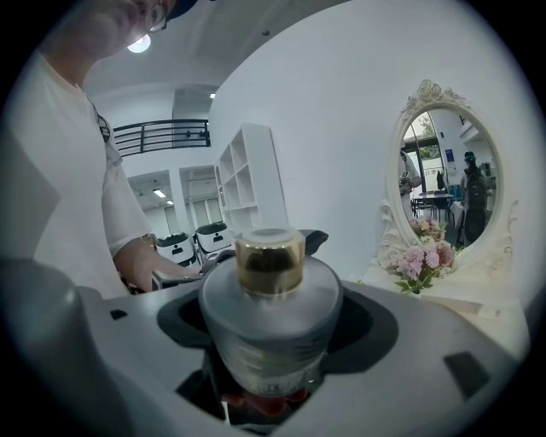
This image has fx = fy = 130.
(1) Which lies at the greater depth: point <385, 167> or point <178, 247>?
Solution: point <178, 247>
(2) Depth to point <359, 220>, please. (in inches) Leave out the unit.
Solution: 23
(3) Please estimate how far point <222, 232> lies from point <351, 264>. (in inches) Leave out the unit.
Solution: 73
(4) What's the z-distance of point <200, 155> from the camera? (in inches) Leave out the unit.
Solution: 100
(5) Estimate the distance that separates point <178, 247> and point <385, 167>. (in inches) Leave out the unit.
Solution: 90
